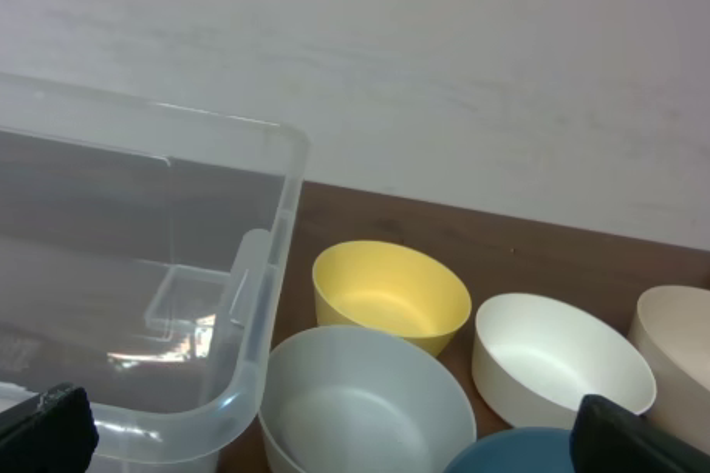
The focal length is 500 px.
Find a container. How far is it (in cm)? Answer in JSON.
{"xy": [554, 357], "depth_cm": 38.4}
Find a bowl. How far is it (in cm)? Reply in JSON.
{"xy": [368, 427], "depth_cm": 30.3}
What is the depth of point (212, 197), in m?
0.364
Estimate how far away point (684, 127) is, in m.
0.561
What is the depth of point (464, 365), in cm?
36.5
